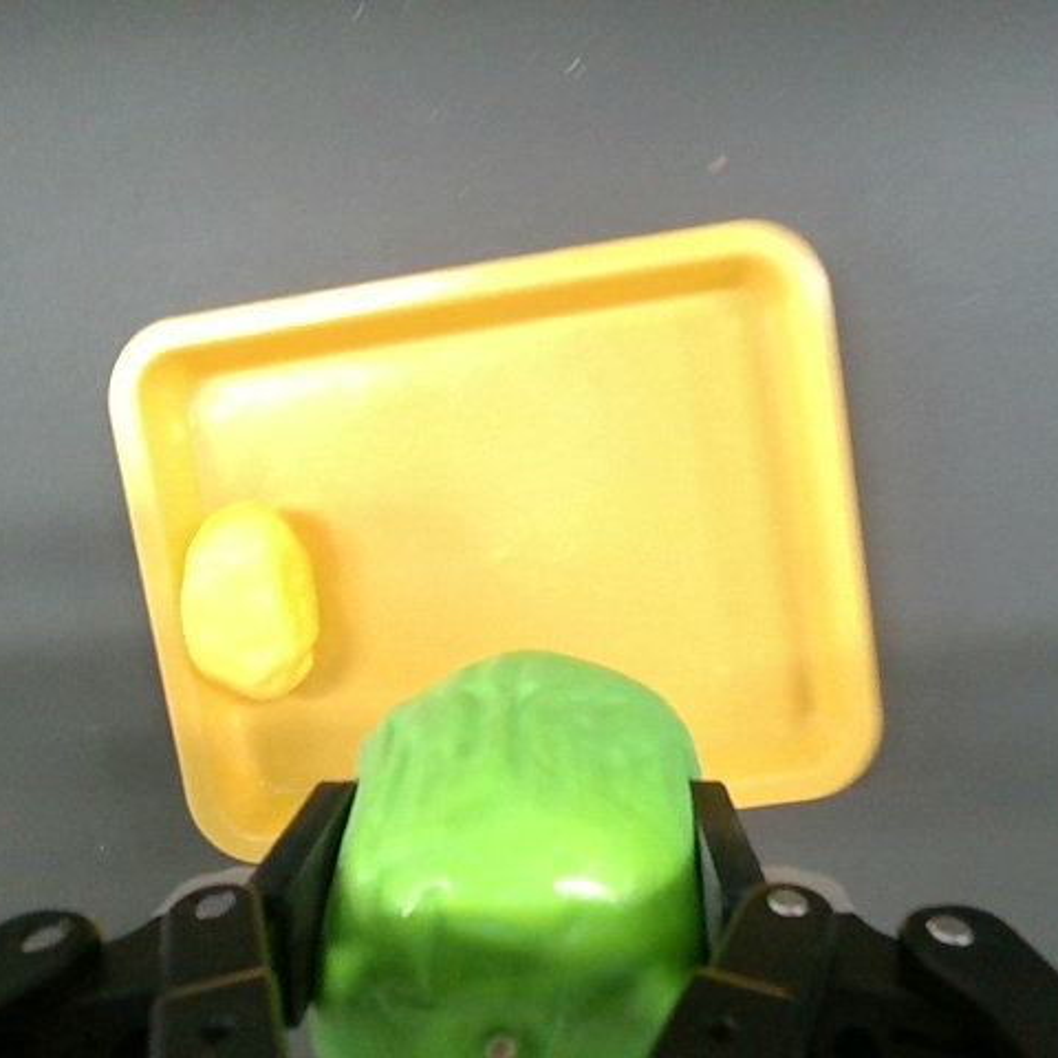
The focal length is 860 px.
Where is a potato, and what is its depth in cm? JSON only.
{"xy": [250, 598], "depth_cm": 37.5}
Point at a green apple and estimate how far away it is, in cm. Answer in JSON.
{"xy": [521, 849], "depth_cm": 13.1}
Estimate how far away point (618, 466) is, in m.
0.41
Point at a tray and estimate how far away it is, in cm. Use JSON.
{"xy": [554, 486], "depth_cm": 41.5}
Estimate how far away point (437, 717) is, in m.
0.16
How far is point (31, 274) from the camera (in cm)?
41.9
